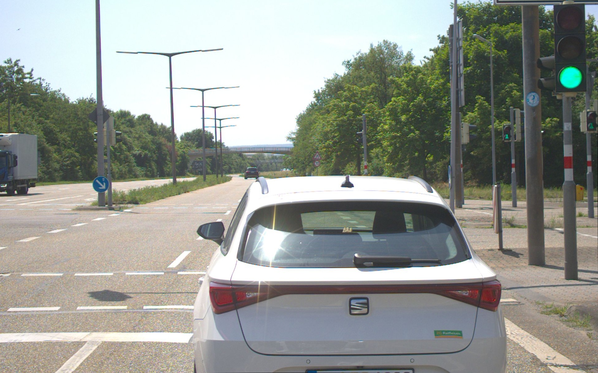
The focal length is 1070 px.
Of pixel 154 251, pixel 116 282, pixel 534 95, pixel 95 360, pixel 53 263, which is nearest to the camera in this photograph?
pixel 95 360

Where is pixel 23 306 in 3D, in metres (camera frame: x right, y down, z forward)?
(-2.95, 1.34, 11.53)

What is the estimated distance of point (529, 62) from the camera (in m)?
63.5

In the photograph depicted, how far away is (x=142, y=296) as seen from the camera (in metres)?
12.5

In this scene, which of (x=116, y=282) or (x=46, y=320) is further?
(x=116, y=282)

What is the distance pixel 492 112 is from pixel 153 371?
51.2 m

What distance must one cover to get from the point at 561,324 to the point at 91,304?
5016 millimetres

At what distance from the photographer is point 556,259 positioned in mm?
16247

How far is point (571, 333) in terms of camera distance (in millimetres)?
9650

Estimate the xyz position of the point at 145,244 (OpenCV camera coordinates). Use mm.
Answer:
(-2896, 1179, 20472)

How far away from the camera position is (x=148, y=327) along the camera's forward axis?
10141mm

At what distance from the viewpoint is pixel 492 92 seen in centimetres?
6000

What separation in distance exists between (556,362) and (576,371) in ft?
1.26

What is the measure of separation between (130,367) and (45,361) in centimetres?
75

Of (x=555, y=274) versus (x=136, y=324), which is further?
(x=555, y=274)

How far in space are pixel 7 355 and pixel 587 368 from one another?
456 centimetres

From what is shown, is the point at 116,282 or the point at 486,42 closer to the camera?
the point at 116,282

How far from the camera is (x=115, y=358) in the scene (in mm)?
8501

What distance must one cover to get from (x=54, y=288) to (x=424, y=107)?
5119 cm

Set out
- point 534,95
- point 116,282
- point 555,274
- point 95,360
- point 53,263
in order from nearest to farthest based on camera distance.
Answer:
point 95,360 → point 116,282 → point 555,274 → point 53,263 → point 534,95

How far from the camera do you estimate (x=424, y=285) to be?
507cm

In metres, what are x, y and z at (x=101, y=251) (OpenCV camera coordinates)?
(-3.47, 1.22, 18.89)

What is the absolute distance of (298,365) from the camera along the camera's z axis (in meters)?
4.95
